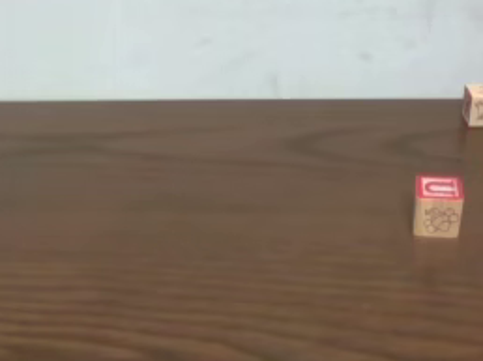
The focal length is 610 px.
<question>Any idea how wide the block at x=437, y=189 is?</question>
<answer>~0.030 meters</answer>
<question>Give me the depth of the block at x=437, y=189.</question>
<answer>~0.396 meters</answer>
